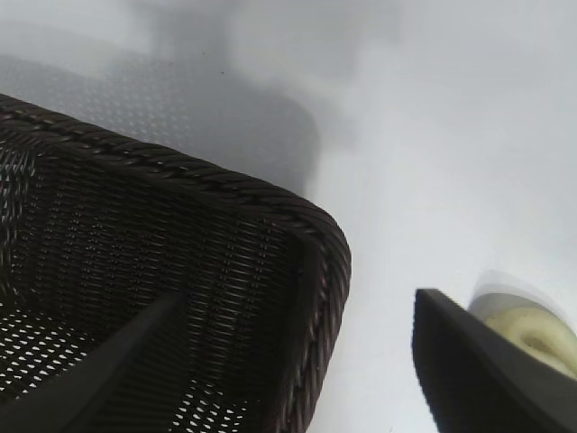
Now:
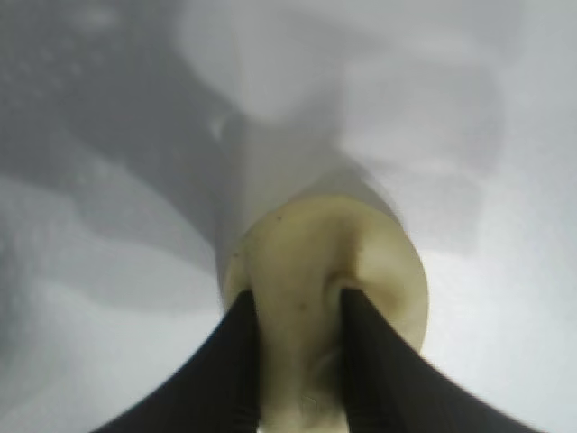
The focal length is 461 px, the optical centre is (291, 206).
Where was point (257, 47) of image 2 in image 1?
[516, 233]
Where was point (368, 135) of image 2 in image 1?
[557, 282]
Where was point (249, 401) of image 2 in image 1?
on the gripper
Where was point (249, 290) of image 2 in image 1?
on the gripper
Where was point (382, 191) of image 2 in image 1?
[558, 310]
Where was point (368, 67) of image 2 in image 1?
[563, 253]
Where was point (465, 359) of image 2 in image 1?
out of view
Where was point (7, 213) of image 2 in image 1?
[379, 273]
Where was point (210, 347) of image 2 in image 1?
on the gripper
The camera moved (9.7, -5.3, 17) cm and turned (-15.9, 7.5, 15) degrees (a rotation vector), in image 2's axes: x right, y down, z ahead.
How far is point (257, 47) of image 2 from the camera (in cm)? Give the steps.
Same point in image 1: (516, 233)
Lens distortion: small
Without the rotation = (516, 233) rotated by (15.9, -7.5, -15) degrees = (435, 55)
Disparity in x = 435 - 257 = 178 px
Pixels from centre = 435 - 291 = 144 px
Depth = (focal length · move right - pixels from centre · move ahead) / disparity = (461 · 9.7 - 144 · 17) / 178 = (4471.7 - 2448) / 178 = 2023.7 / 178 = 11.4 cm
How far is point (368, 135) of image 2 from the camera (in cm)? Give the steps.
Same point in image 1: (557, 282)
Lens distortion: small
Without the rotation = (557, 282) rotated by (15.9, -7.5, -15) degrees = (478, 93)
Disparity in x = 478 - 368 = 110 px
Pixels from centre = 478 - 291 = 187 px
Depth = (focal length · move right - pixels from centre · move ahead) / disparity = (461 · 9.7 - 187 · 17) / 110 = (4471.7 - 3179) / 110 = 1292.7 / 110 = 11.8 cm
